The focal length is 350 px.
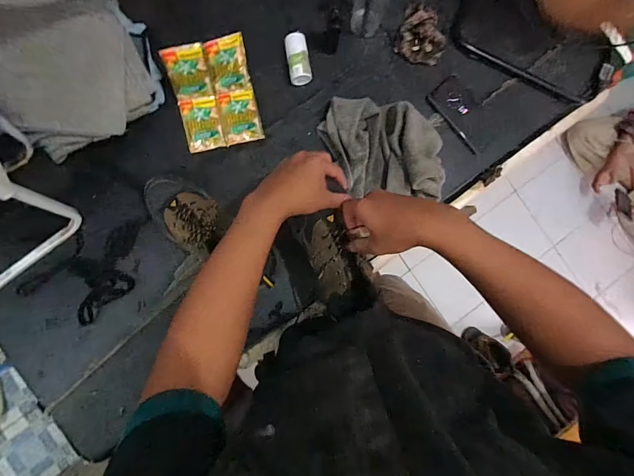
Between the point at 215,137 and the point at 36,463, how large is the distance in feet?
4.597

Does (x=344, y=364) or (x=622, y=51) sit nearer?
(x=344, y=364)

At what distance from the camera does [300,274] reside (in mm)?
691

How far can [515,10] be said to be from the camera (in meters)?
0.732

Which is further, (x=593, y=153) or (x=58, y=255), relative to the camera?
(x=593, y=153)

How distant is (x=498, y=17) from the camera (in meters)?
0.739

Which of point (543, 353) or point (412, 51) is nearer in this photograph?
point (543, 353)

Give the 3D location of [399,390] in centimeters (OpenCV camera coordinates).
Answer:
(7.7, 14.2, 32.2)

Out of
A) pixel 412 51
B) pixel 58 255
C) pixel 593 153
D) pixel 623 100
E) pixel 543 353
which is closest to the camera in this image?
pixel 543 353

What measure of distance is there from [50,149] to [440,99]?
2.435ft

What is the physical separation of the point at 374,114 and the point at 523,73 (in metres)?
0.352

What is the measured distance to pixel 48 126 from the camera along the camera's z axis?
591 mm

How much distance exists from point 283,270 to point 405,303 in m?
0.255

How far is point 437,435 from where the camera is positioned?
0.262 m

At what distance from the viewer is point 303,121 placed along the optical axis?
70.0 cm

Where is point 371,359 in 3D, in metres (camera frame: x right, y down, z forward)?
(0.060, 0.133, 0.380)

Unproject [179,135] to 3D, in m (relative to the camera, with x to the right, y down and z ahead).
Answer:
(-0.269, -0.200, 0.677)

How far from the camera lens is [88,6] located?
2.114 feet

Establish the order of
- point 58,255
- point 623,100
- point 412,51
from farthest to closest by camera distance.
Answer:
point 623,100
point 412,51
point 58,255

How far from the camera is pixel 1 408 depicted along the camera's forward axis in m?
1.223

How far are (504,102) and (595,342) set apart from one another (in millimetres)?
553

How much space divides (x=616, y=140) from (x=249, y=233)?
1.690m

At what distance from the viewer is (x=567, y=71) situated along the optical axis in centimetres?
74.3
